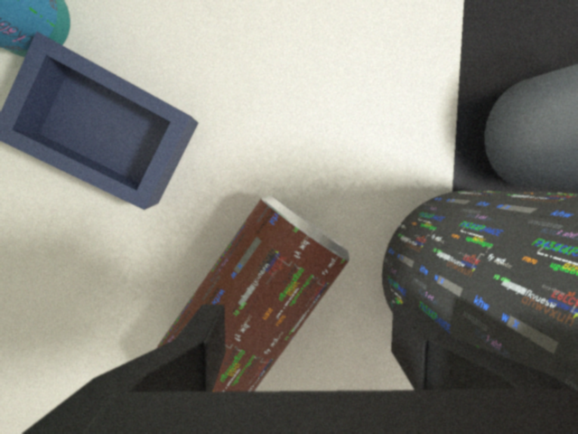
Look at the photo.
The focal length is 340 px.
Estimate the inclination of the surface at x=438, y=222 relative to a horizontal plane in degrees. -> 86
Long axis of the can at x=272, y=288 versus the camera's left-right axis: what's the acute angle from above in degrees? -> 54
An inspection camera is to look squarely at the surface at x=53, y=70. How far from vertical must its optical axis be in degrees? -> 90
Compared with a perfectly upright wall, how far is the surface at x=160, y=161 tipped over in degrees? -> 90
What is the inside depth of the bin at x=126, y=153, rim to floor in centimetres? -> 2.5
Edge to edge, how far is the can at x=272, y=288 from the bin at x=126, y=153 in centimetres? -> 5.1
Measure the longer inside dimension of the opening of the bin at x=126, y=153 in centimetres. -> 7.0
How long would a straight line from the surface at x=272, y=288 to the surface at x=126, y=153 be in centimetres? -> 12.6
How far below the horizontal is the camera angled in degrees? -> 78
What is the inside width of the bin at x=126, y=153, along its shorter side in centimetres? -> 4.4
